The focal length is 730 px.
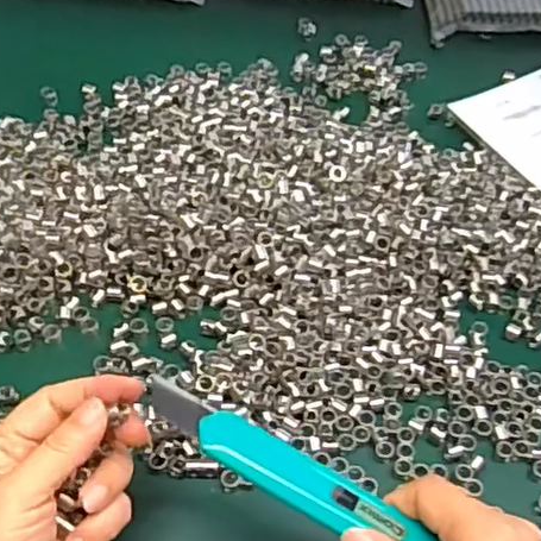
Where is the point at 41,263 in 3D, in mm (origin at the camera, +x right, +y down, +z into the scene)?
(-138, -1, 467)

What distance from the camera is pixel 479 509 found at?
0.908 ft

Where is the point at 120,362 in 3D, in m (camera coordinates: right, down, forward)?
(-0.087, 0.055, 0.435)

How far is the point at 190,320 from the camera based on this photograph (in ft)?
1.491

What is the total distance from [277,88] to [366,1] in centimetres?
15.6

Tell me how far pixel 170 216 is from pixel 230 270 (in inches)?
2.04

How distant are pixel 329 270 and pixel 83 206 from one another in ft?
0.534

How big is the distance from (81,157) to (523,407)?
34.2 cm

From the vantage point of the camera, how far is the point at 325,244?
474mm

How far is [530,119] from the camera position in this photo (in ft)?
1.869

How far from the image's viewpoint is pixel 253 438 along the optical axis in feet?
1.004

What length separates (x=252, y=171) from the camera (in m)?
0.514

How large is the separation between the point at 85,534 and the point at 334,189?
28.1cm

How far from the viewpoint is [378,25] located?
67.0 cm

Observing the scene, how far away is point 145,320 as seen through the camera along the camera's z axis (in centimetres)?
45.6

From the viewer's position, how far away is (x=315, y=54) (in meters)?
0.637

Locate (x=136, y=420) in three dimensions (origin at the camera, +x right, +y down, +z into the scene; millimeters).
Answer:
(-60, 69, 331)
